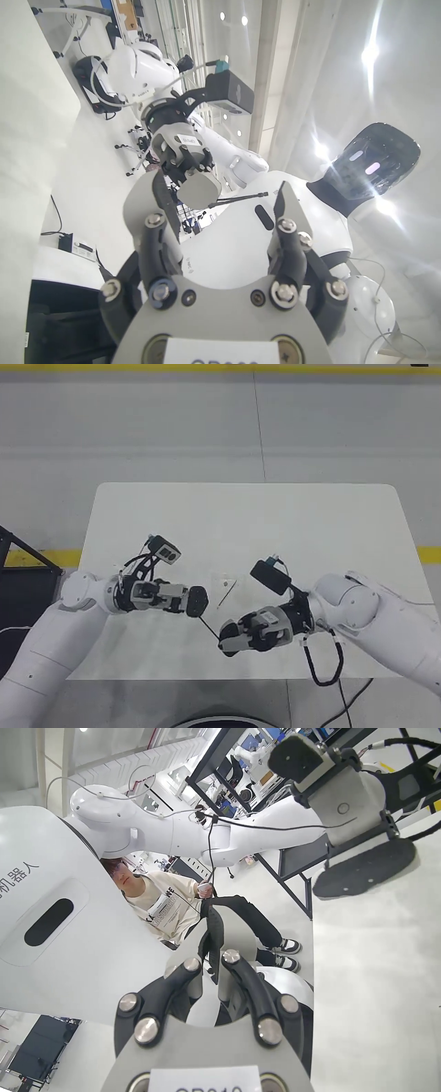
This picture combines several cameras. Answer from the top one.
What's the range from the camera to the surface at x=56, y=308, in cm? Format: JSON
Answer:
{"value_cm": 52.5}
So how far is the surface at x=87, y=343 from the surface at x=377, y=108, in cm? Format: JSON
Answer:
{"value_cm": 462.0}
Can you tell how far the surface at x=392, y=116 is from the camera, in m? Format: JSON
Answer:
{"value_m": 2.747}
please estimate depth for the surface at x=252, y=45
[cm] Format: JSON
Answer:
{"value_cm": 454.3}
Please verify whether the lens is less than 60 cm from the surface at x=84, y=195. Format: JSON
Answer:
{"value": false}
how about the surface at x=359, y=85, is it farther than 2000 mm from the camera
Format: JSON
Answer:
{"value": true}
